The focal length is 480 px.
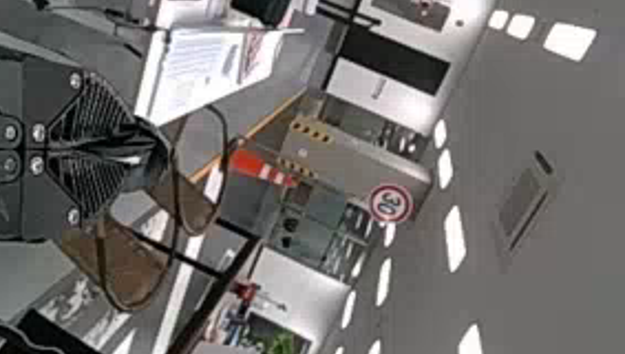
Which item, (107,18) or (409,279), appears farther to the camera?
(409,279)

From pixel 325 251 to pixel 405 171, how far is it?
3001 mm

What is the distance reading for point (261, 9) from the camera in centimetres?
134.5

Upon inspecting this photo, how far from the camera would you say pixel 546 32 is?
5.365 meters

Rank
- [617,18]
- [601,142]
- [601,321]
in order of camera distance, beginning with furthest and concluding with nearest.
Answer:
[617,18]
[601,142]
[601,321]

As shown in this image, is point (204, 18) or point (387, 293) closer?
point (204, 18)

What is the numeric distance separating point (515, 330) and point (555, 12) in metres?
3.701

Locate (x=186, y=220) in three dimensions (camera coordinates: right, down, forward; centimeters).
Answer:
(-56.6, 19.2, 212.1)

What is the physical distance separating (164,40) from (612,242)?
2758 millimetres

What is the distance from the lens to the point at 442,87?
9009 millimetres

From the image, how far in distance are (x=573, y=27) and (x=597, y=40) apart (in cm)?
68.5

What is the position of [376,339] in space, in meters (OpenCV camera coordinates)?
(0.913, 2.356, 7.162)

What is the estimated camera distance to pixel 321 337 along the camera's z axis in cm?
1028.5

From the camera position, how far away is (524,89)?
531.8 cm

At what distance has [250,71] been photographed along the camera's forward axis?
1.855 meters

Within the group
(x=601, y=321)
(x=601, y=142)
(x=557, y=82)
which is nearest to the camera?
(x=601, y=321)

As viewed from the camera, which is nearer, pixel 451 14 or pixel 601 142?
pixel 601 142

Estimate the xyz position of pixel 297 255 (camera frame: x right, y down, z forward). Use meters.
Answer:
(-0.352, 1.657, 10.282)

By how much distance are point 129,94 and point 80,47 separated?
50.8 centimetres

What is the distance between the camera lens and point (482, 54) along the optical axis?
809.0 cm

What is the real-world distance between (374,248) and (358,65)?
3.766 metres

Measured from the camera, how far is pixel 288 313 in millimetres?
10298

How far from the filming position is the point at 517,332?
135.50 inches
